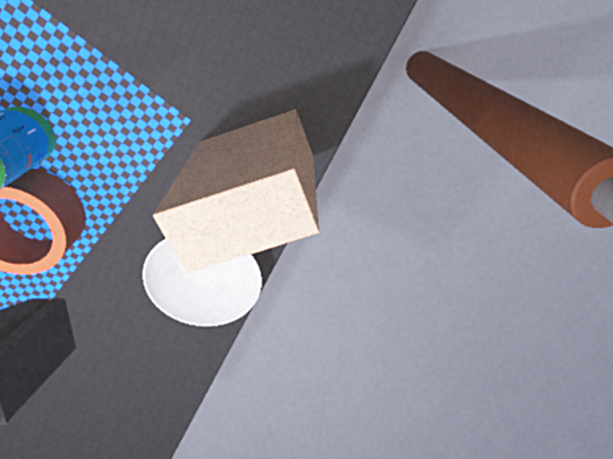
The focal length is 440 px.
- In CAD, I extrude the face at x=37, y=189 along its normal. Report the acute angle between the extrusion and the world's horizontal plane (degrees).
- approximately 1 degree
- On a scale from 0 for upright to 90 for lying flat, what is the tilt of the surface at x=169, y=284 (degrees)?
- approximately 42 degrees
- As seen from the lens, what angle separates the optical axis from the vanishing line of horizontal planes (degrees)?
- approximately 60 degrees
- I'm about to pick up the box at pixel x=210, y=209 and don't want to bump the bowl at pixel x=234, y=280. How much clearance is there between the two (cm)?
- approximately 3.6 cm
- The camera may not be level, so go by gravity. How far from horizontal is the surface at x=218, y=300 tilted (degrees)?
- approximately 47 degrees
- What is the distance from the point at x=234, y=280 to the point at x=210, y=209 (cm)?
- approximately 23.7 cm
